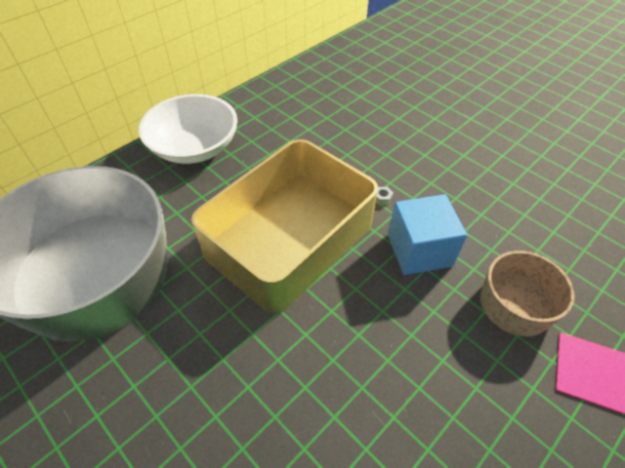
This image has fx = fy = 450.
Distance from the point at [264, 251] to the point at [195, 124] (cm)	19.3cm
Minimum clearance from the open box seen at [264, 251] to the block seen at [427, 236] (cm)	1.7cm
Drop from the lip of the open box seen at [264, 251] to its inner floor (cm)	4.5cm
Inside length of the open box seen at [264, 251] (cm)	13.3cm
